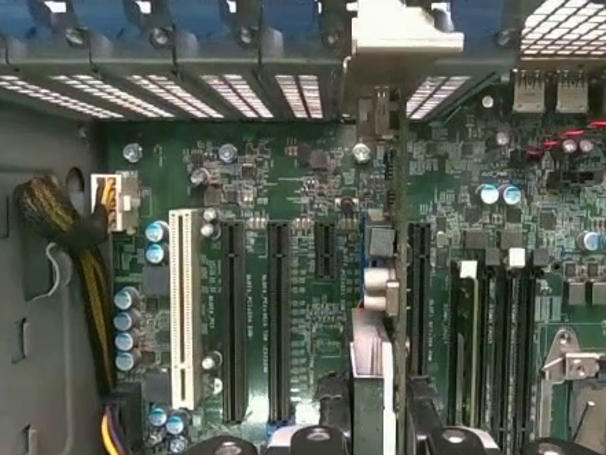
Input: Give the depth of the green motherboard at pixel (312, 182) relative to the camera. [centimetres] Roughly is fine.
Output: 24cm
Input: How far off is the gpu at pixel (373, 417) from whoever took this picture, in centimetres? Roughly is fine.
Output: 14cm
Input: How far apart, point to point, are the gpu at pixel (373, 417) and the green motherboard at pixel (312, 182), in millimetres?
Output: 123mm
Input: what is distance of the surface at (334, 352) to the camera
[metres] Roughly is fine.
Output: 0.24m
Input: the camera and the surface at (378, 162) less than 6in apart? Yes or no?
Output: no
